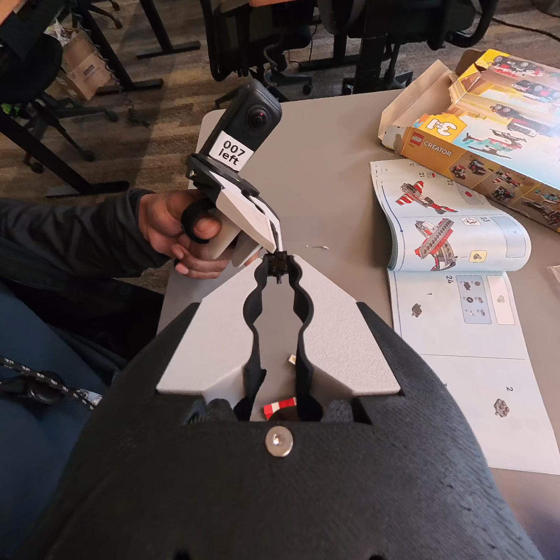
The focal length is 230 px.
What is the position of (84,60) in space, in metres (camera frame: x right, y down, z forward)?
(-1.484, -1.663, 1.783)

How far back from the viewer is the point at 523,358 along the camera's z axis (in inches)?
9.39

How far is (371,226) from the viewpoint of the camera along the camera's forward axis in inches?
12.44

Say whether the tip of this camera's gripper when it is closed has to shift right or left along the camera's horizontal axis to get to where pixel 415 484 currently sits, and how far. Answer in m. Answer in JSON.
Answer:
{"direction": "right", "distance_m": 0.027}

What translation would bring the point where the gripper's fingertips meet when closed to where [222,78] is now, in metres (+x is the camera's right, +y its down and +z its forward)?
(-0.280, -0.977, 1.002)

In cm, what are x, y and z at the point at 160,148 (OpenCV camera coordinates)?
(-80.9, -89.4, 159.2)

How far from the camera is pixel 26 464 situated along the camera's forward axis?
184mm

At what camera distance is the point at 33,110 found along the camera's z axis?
5.662ft

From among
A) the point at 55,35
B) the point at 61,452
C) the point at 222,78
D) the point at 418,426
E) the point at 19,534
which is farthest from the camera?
the point at 55,35

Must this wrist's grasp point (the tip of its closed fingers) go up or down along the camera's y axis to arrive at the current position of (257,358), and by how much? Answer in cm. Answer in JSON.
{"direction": "down", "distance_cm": 4.2}

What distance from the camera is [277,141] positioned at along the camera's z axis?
39.5cm

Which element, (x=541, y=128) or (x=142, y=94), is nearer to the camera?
(x=541, y=128)

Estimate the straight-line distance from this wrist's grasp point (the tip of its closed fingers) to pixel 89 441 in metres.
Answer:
0.120

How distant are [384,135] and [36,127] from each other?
2422mm

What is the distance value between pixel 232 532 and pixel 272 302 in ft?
0.841

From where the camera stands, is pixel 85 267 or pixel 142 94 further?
pixel 142 94

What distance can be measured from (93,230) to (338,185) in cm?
32.1

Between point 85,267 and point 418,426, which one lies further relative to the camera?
point 85,267

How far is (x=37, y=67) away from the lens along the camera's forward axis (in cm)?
130.1

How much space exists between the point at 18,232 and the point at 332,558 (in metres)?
0.383

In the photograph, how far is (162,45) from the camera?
6.410 ft

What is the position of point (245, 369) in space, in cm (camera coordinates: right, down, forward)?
(-1.0, 2.7, 7.0)

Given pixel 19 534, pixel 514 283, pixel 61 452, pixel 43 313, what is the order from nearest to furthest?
pixel 19 534 → pixel 61 452 → pixel 514 283 → pixel 43 313

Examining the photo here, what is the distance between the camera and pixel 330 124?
39.4 cm

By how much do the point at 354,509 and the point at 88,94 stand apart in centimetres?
285.4

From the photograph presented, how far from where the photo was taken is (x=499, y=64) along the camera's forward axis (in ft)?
1.072

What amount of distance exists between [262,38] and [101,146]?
1.378 m
